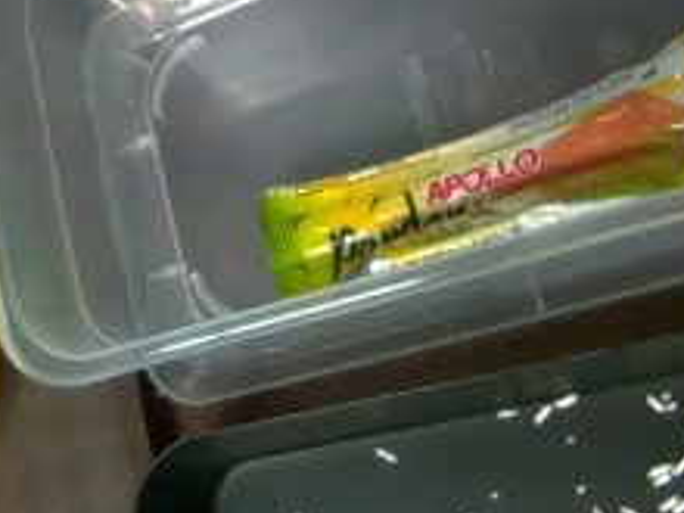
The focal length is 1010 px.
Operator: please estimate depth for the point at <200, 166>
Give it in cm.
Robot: 33 cm
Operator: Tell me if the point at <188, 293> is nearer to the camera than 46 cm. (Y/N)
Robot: Y
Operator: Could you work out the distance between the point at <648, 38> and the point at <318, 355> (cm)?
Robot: 13 cm
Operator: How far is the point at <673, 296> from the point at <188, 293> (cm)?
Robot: 14 cm
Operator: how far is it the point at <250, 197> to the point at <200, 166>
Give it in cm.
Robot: 2 cm
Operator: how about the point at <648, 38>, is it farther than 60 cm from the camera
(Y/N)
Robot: N
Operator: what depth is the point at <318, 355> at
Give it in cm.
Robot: 31 cm
